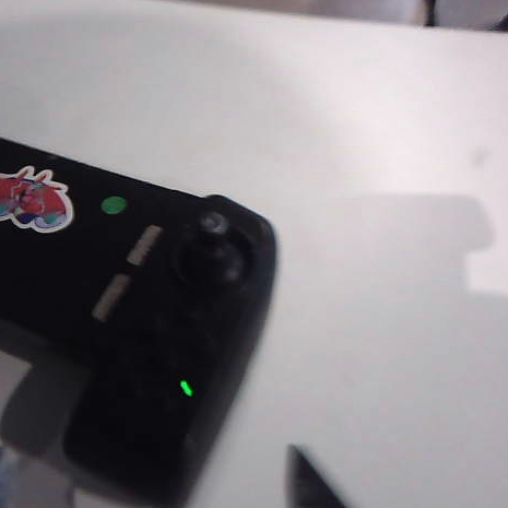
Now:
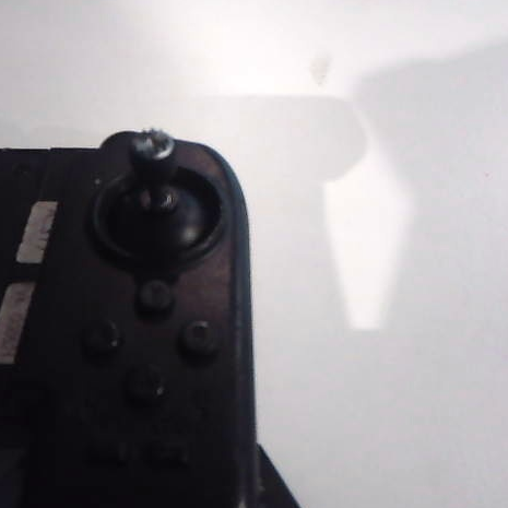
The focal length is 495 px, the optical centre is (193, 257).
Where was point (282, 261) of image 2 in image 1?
[421, 281]
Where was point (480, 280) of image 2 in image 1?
out of view
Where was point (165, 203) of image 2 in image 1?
moved
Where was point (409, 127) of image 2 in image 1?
out of view
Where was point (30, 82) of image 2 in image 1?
[259, 125]
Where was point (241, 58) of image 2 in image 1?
[420, 135]
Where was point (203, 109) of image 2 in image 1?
[382, 166]
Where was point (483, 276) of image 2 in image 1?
out of view
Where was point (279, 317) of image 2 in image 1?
[410, 316]
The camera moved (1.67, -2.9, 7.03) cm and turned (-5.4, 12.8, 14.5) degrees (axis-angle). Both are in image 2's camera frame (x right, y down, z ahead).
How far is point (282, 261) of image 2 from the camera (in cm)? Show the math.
In image 1: (421, 281)
Lens distortion: small
With the camera's turn undone = (421, 281) rotated by (5.4, -12.8, -14.5) degrees = (292, 194)
Disparity in y = 194 - 261 = -67 px
Pixels from centre = 194 - 257 = -63 px
Depth = (focal length · move down - pixels from centre · move ahead) / disparity = (495 · (-2.9) - (-63) · 7.03) / (-67) = (-1435.5 - (-442.89)) / (-67) = -992.61 / (-67) = 14.8 cm
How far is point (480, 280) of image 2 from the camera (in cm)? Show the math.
In image 1: out of view, so can't triangulate
Depth by eye ≈ 14.2 cm
